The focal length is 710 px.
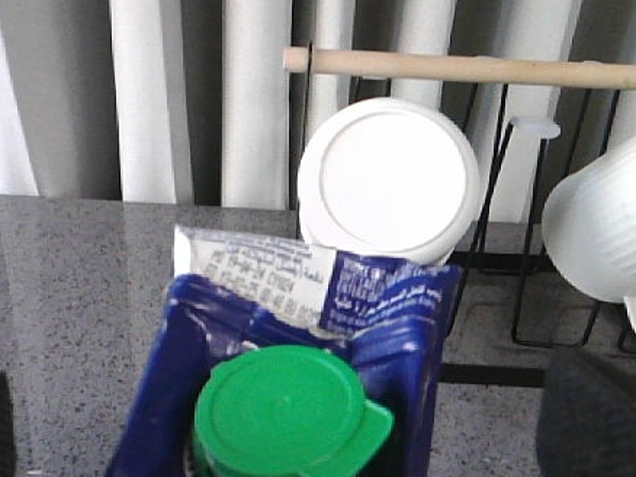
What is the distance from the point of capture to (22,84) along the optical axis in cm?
52.4

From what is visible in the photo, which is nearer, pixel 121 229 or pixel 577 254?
pixel 577 254

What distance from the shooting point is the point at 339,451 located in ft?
0.39

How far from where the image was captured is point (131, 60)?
20.26 inches

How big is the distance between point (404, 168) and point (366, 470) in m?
0.22

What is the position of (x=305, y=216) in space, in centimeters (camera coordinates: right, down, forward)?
(-0.6, -1.1, 34.4)

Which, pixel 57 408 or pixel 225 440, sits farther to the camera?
pixel 57 408

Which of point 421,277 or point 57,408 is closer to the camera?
point 421,277

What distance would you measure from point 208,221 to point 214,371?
44.1 centimetres

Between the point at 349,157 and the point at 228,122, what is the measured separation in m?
0.23

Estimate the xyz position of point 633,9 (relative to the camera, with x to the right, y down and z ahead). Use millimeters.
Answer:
(233, -170, 535)

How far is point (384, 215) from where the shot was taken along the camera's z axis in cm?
33.2

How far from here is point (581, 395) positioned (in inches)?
3.57

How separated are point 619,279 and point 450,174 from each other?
4.51 inches

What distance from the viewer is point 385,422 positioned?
0.12m

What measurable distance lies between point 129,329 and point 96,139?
0.20 meters

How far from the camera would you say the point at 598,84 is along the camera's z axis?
38.9cm

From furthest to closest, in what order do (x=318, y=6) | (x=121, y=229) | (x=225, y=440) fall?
(x=121, y=229), (x=318, y=6), (x=225, y=440)

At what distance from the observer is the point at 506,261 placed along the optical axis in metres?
0.52

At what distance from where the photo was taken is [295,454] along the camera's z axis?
0.12 m

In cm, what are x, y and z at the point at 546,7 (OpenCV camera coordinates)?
(15.8, -15.9, 49.7)

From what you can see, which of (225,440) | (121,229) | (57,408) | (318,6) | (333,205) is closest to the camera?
(225,440)

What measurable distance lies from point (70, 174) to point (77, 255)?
0.10m
